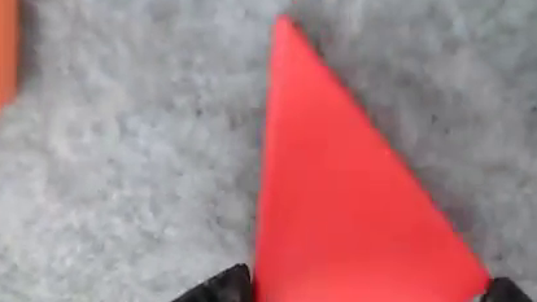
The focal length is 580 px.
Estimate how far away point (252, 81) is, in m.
0.110
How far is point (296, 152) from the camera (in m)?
0.106
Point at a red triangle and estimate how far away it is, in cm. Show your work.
Pixel: (362, 267)
Opposite edges: (257, 235), (473, 254)
Span in the image = sqrt((473 - 257)^2 + (254 - 235)^2) = 217 px
Real span: about 4.4 cm
Depth = focal length * real span / span in the image = 580 * 4.4 / 217 = 11.8 cm
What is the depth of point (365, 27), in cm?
10.5
